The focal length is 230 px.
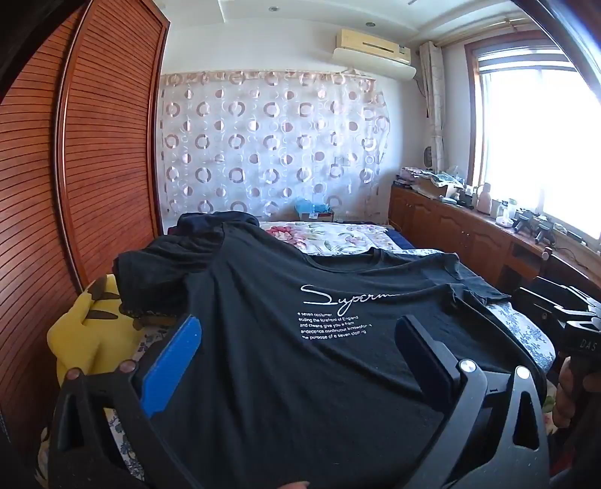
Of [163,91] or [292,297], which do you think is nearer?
[292,297]

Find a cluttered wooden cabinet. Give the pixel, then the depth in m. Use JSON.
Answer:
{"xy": [469, 225], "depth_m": 1.230}

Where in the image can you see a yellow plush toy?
[89,331]

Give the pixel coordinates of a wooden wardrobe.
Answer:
(75, 169)

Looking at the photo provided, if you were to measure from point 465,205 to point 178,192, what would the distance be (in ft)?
8.25

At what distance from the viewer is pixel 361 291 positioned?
373mm

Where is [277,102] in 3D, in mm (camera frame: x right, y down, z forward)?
(-197, -1303, 1741)

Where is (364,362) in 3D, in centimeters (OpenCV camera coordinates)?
(7.4, 12.9, 23.2)

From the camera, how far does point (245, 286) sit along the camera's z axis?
0.968 feet

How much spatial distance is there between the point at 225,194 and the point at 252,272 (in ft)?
6.16

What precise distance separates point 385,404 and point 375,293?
205mm

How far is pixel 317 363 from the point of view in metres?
0.23

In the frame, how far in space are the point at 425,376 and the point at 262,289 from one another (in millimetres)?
260

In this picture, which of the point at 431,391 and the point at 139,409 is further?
the point at 431,391

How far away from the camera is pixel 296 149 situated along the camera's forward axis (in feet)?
6.41

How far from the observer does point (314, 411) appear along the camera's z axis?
0.576 ft

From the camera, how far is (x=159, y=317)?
25.3 cm

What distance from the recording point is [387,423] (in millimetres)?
158

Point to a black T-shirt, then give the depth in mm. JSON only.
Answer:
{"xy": [300, 357], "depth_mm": 238}

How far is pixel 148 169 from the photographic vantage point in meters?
0.99

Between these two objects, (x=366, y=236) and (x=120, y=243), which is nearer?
(x=120, y=243)
